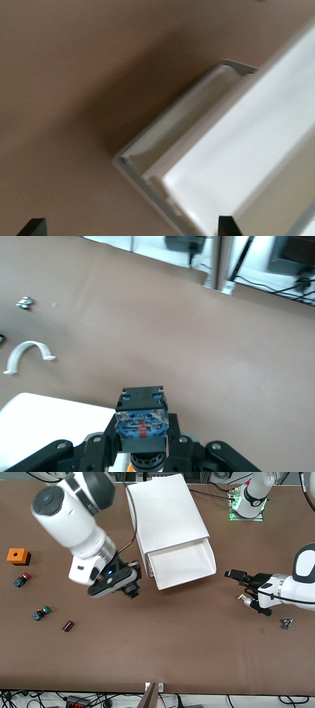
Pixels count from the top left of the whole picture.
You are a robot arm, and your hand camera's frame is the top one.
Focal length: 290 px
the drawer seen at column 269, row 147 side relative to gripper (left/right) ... right
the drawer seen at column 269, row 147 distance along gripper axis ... 239 mm
